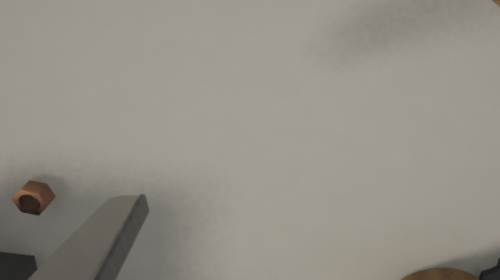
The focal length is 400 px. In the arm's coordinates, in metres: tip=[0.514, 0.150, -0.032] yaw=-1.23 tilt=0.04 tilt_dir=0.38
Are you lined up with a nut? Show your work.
Nut: at (30, 201)
Where the gripper would land: (345, 116)
Error right in the image ≈ -0.103 m
Error up in the image ≈ -0.031 m
Image right, in the arm's axes = (cos(yaw), sin(yaw)) = (cos(-1.23), sin(-1.23)) = (0.334, -0.942)
Image up, in the arm's axes = (-sin(yaw), cos(yaw)) = (0.942, 0.334)
Move = error right × image right + error up × image up = -0.103 × (0.334, -0.942) + (-0.031) × (0.942, 0.334) = (-0.064, 0.087) m
New position = tip + move = (0.514, 0.150) + (-0.064, 0.087) = (0.450, 0.237) m
Distance to move = √((-0.064)² + 0.087²) = 0.108 m
Lined up (within 0.02 m)? 0.108 ≥ 0.02, so no
